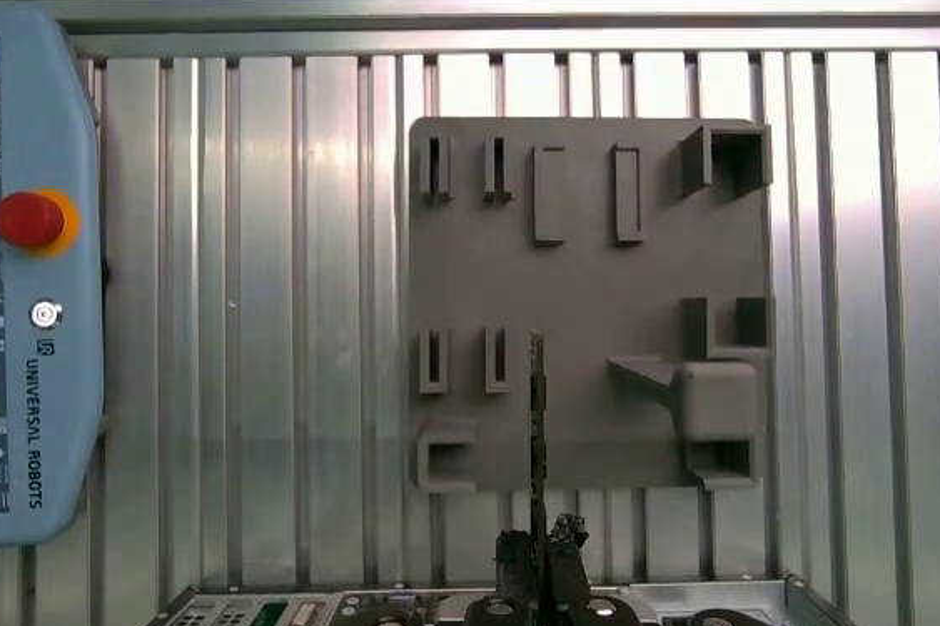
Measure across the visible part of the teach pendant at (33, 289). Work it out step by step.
Actual size: about 29.2 cm
Edge pixels: (33, 7), (33, 545)
Apparent size = 545 - 7 = 538 px
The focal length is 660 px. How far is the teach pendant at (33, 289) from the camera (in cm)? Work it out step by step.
Distance = focal length * actual size / apparent size = 660 * 29.2 / 538 = 35.8 cm
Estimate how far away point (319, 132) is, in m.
0.39
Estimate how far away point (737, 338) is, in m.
0.38
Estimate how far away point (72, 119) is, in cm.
35.6
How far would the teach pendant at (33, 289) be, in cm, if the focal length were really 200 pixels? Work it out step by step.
Distance = focal length * actual size / apparent size = 200 * 29.2 / 538 = 10.9 cm
